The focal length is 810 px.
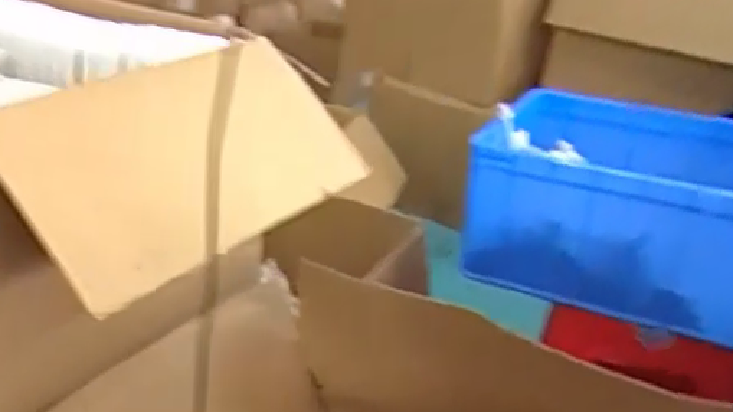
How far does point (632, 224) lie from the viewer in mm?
1187

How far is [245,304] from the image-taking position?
1.053 m

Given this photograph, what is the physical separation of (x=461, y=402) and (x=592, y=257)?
31.4 cm

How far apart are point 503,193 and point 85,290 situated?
0.731 m

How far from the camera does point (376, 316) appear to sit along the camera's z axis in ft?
3.439

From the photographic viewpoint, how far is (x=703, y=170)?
146.1 centimetres

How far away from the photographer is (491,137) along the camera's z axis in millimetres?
1374

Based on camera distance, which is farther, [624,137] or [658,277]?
[624,137]

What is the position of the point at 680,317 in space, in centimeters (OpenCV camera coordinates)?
(46.4, 16.6, 122.0)

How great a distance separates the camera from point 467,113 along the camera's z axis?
106.77 inches

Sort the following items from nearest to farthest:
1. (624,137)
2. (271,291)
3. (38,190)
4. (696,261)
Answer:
1. (38,190)
2. (271,291)
3. (696,261)
4. (624,137)

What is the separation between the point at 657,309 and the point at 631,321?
1.85 inches

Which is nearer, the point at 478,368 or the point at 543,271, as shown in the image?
the point at 478,368

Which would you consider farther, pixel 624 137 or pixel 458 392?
pixel 624 137

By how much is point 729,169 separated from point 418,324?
28.48 inches

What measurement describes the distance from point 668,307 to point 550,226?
0.686 feet

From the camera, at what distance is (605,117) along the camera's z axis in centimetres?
153.2

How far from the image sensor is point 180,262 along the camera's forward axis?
0.692 metres

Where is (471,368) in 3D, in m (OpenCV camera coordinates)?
(0.138, 0.213, 1.068)

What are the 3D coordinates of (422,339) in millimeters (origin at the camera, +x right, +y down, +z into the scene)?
(73, 174, 1056)

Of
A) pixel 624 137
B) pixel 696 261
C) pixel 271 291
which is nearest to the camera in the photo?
pixel 271 291

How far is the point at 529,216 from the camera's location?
126.1 cm

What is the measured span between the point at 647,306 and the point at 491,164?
315 millimetres
